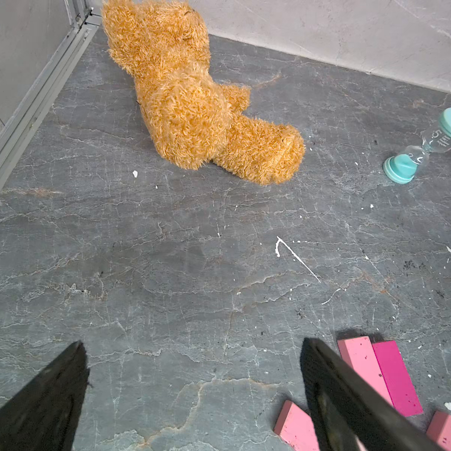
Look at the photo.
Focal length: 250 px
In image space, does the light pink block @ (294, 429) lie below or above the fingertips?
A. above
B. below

B

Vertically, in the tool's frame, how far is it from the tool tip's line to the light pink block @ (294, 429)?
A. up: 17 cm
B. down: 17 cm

B

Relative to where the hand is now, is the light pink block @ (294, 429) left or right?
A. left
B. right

B

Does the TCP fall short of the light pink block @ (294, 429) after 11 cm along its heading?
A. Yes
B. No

B

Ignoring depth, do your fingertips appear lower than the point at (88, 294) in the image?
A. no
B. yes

B

